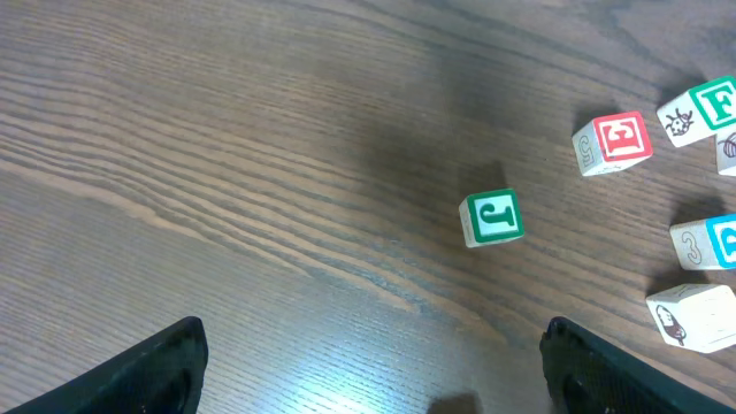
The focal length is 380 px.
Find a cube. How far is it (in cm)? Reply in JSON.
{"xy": [489, 208], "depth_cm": 22.7}
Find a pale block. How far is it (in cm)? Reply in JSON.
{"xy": [694, 308], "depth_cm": 20.9}
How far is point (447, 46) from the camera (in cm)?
28.3
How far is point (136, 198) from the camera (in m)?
0.28
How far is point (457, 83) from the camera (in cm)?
27.6
